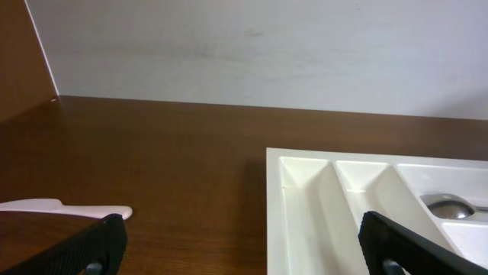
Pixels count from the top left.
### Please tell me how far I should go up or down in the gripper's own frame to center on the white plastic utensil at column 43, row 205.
down: 14.8 cm

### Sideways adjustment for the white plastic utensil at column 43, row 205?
left: 26.4 cm

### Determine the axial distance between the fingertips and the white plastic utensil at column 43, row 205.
approximately 17.7 cm

